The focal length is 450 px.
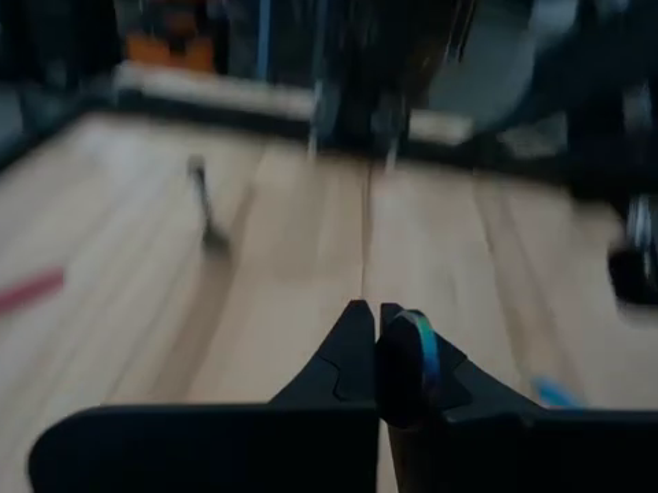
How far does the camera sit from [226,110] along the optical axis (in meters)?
0.651

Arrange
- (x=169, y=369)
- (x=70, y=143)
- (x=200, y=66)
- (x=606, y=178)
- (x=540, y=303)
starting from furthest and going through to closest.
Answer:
(x=200, y=66), (x=70, y=143), (x=540, y=303), (x=169, y=369), (x=606, y=178)

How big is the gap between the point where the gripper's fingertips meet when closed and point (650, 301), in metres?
0.157

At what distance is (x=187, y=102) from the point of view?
0.652 m

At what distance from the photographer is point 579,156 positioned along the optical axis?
0.160 m

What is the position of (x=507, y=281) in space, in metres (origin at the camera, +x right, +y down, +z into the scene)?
(0.181, 0.035, 0.442)

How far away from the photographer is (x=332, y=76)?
563 mm

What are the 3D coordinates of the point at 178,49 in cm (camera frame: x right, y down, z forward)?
(-78.3, -102.9, 234.5)

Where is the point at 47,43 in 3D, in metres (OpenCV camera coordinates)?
(-1.518, -1.099, 2.434)

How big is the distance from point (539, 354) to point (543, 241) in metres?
0.182

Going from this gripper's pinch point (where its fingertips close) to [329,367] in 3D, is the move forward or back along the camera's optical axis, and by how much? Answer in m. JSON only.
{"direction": "back", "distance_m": 0.038}

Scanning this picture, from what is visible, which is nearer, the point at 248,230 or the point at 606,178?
the point at 606,178

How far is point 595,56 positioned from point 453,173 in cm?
45.8

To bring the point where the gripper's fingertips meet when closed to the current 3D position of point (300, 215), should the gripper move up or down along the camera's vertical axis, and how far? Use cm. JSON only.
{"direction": "up", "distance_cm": 5.4}

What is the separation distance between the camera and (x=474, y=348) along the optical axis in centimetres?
36.8

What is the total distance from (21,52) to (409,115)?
8.966ft

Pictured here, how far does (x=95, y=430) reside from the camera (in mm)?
35

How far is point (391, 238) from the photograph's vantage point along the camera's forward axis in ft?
1.557

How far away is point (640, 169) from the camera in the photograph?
0.506 feet

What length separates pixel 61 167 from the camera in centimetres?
50.2

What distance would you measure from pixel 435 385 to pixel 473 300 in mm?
369

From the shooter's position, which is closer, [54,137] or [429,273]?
[429,273]

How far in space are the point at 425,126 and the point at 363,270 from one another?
0.372m

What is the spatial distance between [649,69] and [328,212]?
1.194ft

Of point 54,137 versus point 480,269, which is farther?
point 54,137

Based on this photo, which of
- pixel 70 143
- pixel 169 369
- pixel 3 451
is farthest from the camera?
pixel 70 143

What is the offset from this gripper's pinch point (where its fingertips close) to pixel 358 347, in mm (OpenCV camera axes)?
(-9, -2, -30)
